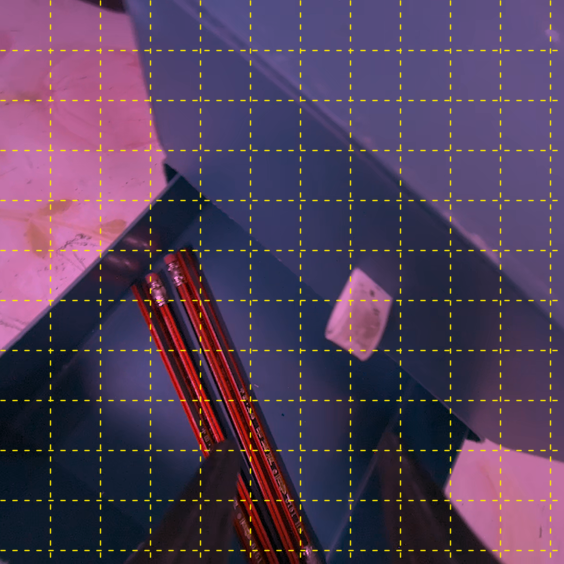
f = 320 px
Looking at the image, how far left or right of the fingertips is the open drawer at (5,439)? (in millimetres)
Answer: left 144 millimetres
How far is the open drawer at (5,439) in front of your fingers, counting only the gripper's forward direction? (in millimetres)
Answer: 38 millimetres
